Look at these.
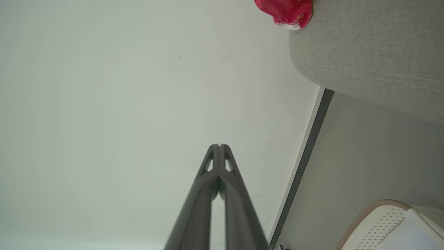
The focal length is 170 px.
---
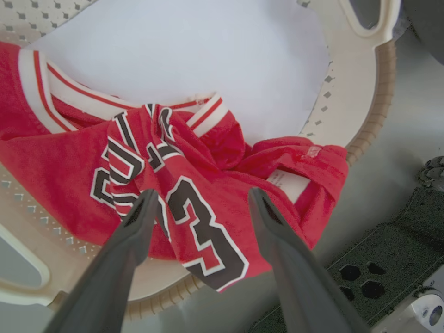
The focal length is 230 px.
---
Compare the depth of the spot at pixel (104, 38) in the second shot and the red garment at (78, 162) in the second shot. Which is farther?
spot at pixel (104, 38) in the second shot

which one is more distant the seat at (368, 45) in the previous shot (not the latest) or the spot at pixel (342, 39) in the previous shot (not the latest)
spot at pixel (342, 39) in the previous shot (not the latest)

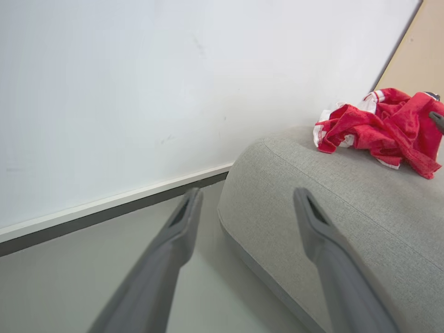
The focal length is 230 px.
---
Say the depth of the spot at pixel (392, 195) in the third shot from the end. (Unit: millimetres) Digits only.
420

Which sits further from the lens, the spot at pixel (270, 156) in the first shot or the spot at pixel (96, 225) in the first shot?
spot at pixel (96, 225) in the first shot

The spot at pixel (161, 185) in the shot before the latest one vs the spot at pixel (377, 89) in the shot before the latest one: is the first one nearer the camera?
yes

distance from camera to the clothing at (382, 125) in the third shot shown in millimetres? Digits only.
392

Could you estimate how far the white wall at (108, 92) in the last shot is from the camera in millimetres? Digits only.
453

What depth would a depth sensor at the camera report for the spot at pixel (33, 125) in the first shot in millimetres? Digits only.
637

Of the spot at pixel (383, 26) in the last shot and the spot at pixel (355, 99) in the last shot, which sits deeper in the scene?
spot at pixel (355, 99) in the last shot

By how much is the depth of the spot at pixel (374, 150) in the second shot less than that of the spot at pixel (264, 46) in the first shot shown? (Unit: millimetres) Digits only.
172

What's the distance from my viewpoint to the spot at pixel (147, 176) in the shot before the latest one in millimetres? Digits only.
140

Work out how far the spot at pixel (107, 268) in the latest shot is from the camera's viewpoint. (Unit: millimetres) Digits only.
503

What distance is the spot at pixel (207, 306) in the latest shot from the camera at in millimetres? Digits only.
476

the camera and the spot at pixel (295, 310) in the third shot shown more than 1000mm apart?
no

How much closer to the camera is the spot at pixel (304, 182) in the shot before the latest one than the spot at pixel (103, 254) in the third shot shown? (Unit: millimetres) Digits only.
374

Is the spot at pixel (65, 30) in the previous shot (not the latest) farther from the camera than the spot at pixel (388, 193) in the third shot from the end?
no

